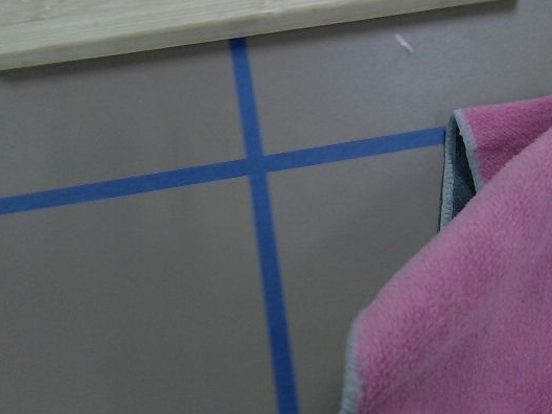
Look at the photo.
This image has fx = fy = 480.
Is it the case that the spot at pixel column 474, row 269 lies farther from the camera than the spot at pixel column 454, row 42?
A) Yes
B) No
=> B
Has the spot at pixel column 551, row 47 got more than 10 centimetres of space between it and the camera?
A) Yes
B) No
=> A
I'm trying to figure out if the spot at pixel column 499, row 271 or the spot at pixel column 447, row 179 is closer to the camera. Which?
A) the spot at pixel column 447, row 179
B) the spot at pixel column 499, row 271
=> B
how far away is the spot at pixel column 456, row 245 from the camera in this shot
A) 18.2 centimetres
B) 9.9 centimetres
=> A
